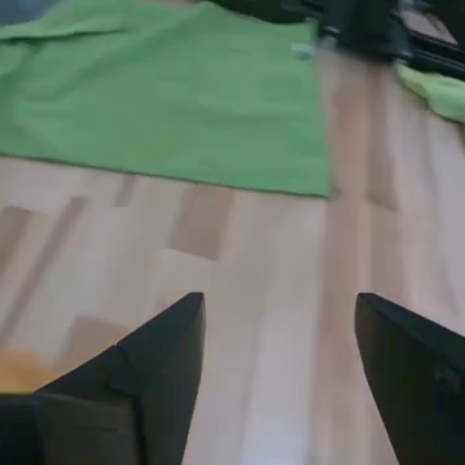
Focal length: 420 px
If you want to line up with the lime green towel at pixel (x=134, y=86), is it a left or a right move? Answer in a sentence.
Compared with the jaws, the lime green towel at pixel (x=134, y=86) is off to the left.
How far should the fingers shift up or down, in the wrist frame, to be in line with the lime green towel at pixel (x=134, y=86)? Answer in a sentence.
For the arm to point straight at the lime green towel at pixel (x=134, y=86), its up/down shift in the gripper's own frame is 4.9 centimeters up.
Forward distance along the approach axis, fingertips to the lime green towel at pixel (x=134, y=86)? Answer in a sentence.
To be level with the lime green towel at pixel (x=134, y=86), the gripper must still advance 37.3 centimeters.
